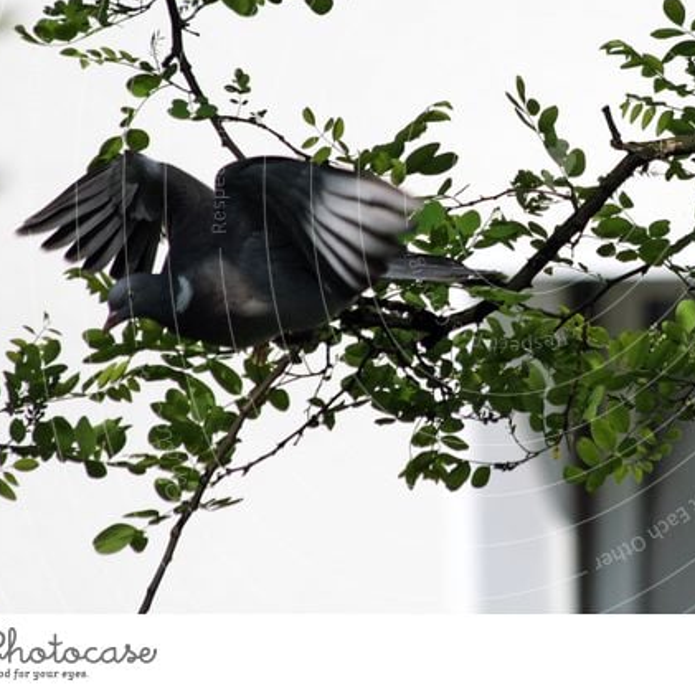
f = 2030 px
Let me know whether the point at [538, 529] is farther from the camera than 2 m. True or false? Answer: True
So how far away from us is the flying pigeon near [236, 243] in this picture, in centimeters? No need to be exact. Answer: 190 cm, roughly.
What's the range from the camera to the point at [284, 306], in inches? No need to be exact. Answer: It's 74 in away.
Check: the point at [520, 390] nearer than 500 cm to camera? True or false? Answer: True
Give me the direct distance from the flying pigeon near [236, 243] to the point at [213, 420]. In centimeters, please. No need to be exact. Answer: Approximately 41 cm.
